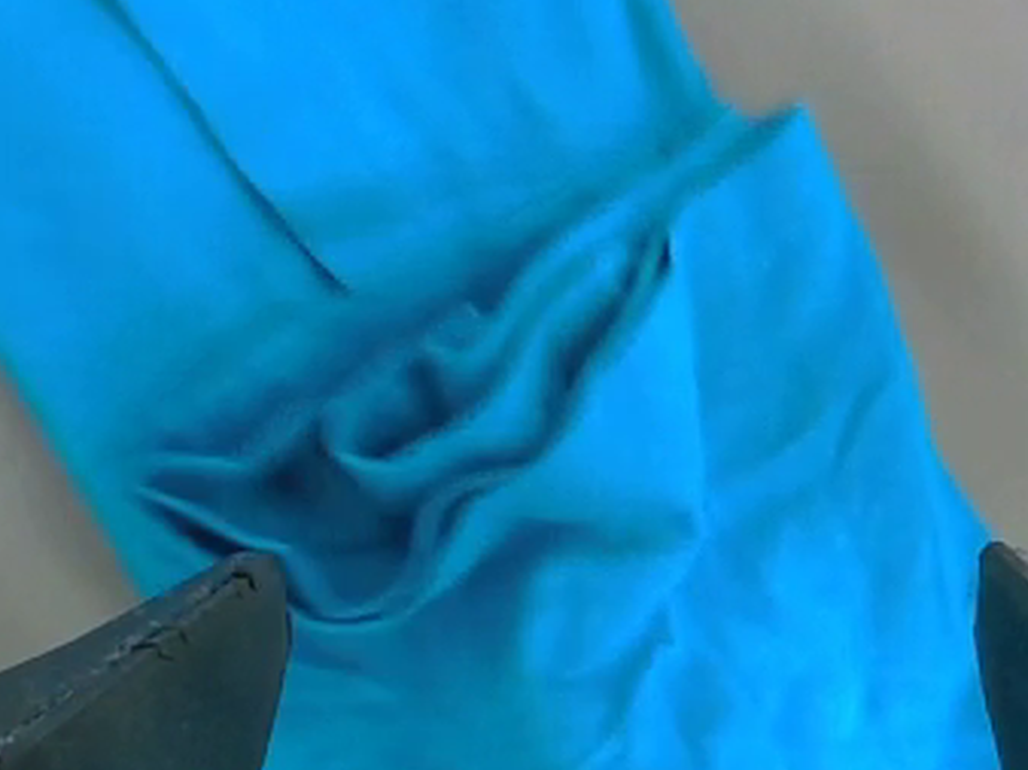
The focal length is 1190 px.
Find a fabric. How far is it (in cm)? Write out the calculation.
Location: (232, 28)
Edges: (122, 548), (790, 113)
Apparent size = √((790 − 122)² + (548 − 113)²) = 797 px
Real size ≈ 15.3 cm
Distance = focal length × real size / apparent size = 1190 × 15.3 / 797 = 22.8 cm
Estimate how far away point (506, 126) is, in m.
0.240
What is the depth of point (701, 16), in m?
0.287
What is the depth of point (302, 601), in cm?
19.3
